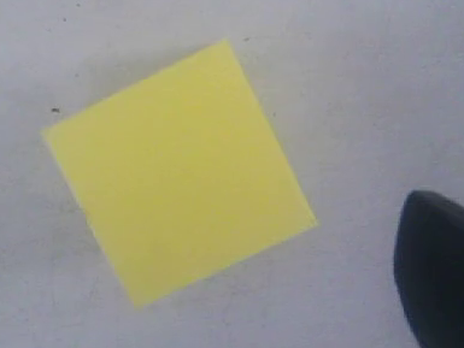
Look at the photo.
The sideways correction needed to align the end effector with the yellow cube is 0.1 inches right.
The scene depth at the yellow cube is 6.6 inches.
